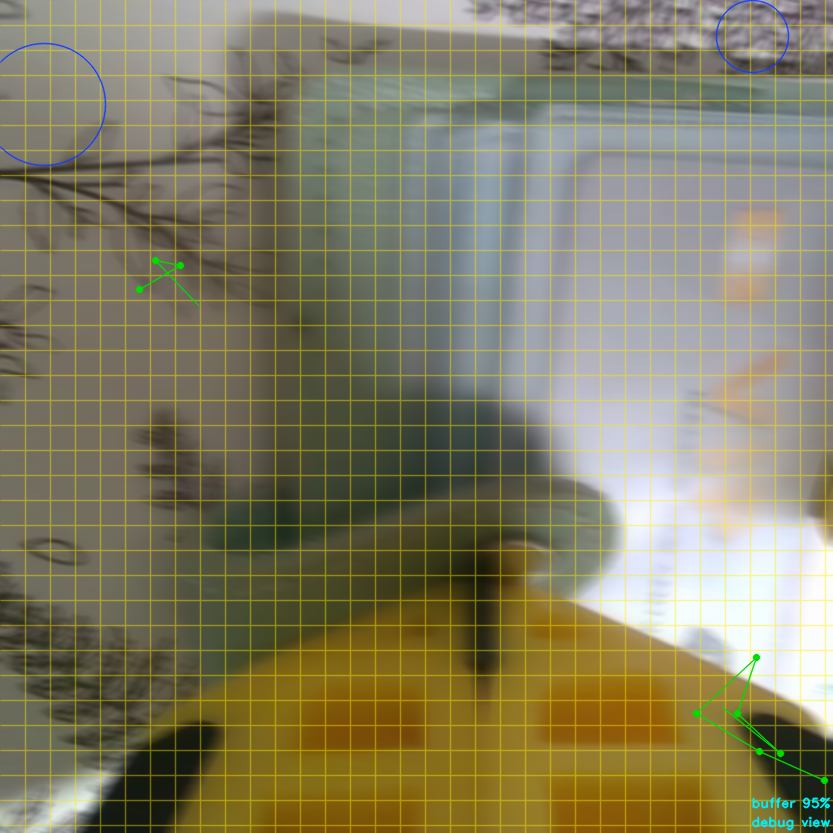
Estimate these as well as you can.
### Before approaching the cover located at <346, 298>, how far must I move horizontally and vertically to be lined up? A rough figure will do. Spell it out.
Left: thirteen millimetres / up: thirty-nine millimetres.

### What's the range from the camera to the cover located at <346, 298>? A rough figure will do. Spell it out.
Seventy-nine millimetres.

